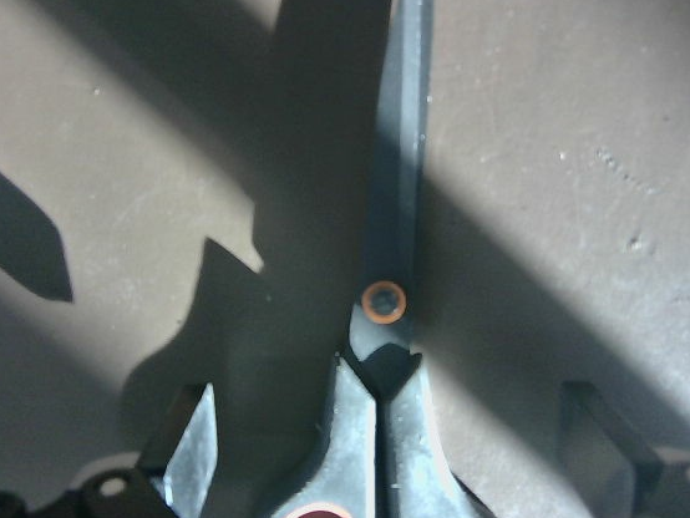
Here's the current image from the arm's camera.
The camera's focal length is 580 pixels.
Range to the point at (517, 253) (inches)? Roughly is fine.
6 inches
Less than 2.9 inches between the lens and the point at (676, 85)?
no
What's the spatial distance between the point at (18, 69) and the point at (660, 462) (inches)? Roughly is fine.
6 inches
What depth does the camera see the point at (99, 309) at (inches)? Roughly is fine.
6 inches
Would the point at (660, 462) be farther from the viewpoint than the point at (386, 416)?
no
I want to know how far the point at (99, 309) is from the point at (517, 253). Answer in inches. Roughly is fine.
4 inches
